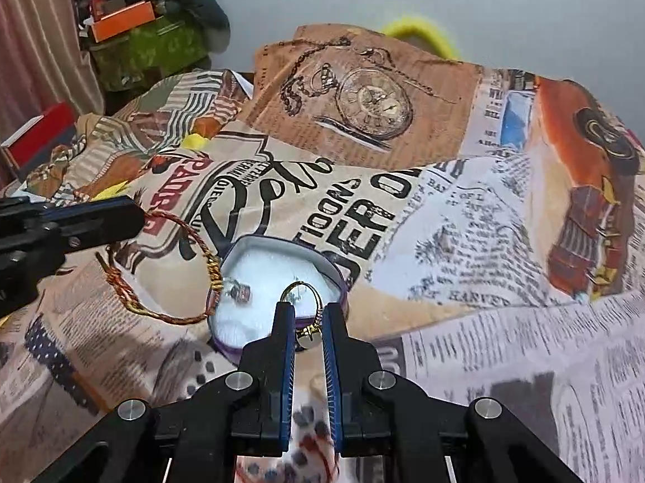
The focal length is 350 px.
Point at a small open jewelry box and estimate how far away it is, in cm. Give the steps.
Position in the image: (257, 260)
Endpoints: (214, 311), (324, 256)
Apparent span = sqrt((324 - 214)^2 + (311 - 256)^2) = 123 px
Physical span ≈ 9.1 cm
Depth = focal length * physical span / apparent span = 350 * 9.1 / 123 = 25.9 cm
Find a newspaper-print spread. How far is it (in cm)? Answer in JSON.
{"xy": [507, 251], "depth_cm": 25.3}
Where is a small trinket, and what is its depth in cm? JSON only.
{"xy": [239, 291], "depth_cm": 24.7}
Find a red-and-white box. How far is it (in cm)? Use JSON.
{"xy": [39, 134], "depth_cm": 89.1}
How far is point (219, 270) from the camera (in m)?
0.26
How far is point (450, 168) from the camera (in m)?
0.35
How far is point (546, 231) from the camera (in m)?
0.30
